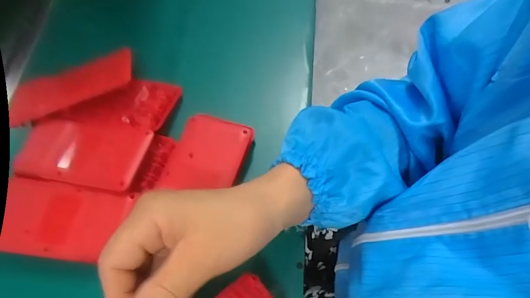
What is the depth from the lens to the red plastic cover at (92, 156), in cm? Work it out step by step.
Edge pixels: (26, 140), (142, 162)
Real span across the line of sight ~ 10.4 cm
Span in pixels = sqrt((142 - 26)**2 + (162 - 140)**2) = 118 px
Focal length ~ 350 px
Distance = focal length * real span / span in pixels = 350 * 10.4 / 118 = 30.8 cm
